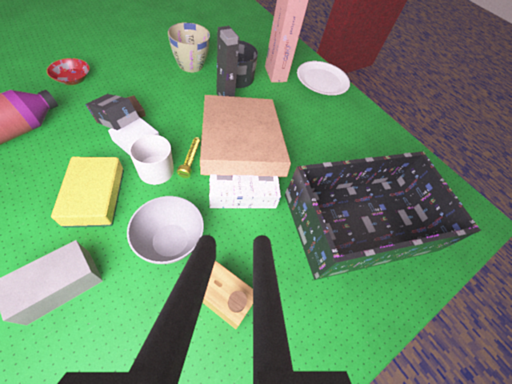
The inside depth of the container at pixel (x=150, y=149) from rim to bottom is 5 cm.
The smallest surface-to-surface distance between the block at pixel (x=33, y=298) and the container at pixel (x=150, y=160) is 13 cm.
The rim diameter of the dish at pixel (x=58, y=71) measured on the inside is 7 cm.
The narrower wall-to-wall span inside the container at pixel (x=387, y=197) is 13 cm.
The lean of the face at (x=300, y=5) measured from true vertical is 0 deg.
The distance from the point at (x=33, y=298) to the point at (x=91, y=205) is 12 cm.
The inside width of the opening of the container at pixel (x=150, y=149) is 6 cm.
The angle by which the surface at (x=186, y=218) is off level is 59 deg.
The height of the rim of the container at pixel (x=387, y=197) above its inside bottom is 7 cm.
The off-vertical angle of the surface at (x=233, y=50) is 0 deg.
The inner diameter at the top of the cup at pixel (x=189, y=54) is 8 cm.
